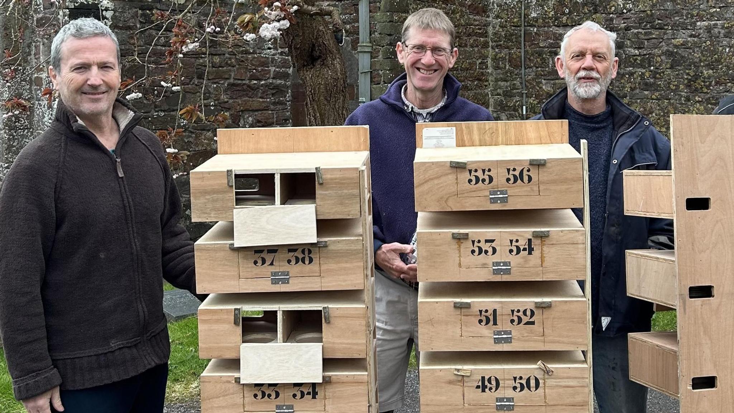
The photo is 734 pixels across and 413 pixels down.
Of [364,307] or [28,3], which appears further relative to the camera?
[28,3]

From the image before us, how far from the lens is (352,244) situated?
2.47 meters

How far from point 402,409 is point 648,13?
749 cm

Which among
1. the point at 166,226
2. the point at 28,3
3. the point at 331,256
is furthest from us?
the point at 28,3

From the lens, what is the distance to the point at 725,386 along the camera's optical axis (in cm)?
270

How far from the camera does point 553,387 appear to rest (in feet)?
8.23

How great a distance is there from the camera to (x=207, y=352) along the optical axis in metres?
2.53

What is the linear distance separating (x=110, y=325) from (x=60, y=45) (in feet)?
3.15

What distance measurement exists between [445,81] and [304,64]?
2569mm

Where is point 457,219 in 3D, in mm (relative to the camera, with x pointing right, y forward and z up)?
(319, 2697, -47)

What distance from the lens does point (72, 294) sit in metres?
2.51

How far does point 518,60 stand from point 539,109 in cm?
75

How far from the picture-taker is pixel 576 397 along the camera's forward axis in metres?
2.51

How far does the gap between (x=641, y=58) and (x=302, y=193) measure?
847cm

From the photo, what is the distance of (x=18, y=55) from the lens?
24.1ft

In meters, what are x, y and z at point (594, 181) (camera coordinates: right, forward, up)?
(0.93, 3.13, 0.10)

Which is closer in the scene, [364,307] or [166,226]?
[364,307]

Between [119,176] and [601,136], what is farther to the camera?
[601,136]

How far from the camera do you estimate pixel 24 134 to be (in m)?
7.80

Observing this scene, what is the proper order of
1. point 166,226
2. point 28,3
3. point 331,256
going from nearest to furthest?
1. point 331,256
2. point 166,226
3. point 28,3

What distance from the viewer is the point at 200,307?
2535 millimetres

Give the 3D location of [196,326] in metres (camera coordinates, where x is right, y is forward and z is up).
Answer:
(-1.32, 5.92, -0.93)

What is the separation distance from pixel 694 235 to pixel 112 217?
1988 mm
